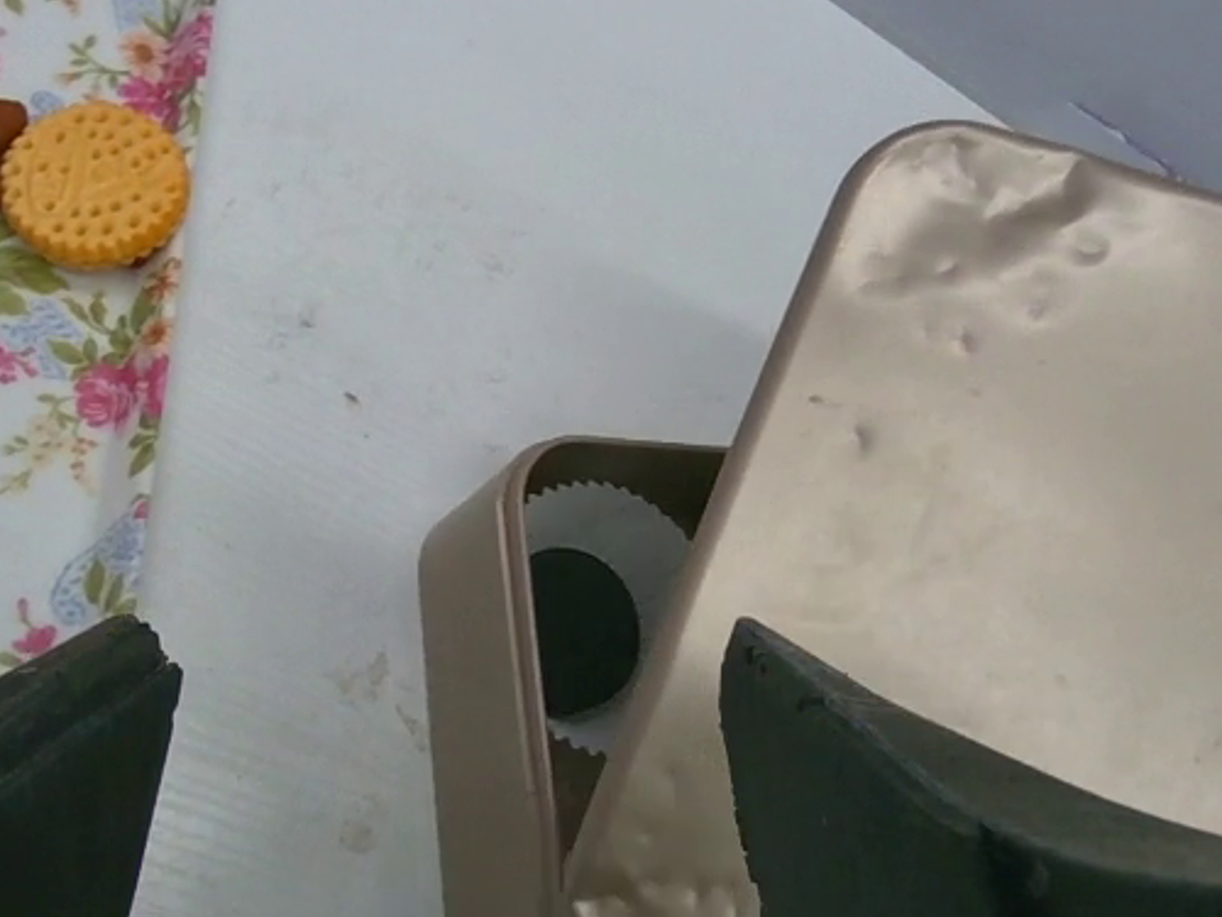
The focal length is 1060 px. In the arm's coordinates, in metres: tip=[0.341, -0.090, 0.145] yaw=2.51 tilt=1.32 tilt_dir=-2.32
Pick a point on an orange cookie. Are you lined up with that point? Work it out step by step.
Orange cookie: at (98, 165)
Spot straight below the gripper: (225, 774)
Error right in the picture ≈ -0.055 m
Error up in the picture ≈ 0.149 m
Picture right, in the arm's axes = (cos(yaw), sin(yaw)) = (cos(2.51), sin(2.51)) = (-0.807, 0.590)
Picture up, in the arm's axes = (-sin(yaw), cos(yaw)) = (-0.590, -0.807)
Move = error right · picture right + error up · picture up = -0.055 · (-0.807, 0.590) + 0.149 · (-0.590, -0.807) = (-0.044, -0.153) m
New position = tip + move = (0.341, -0.090) + (-0.044, -0.153) = (0.297, -0.243) m
Distance to move = √((-0.044)² + (-0.153)²) = 0.159 m
Lined up (within 0.02 m)? 0.159 ≥ 0.02, so no
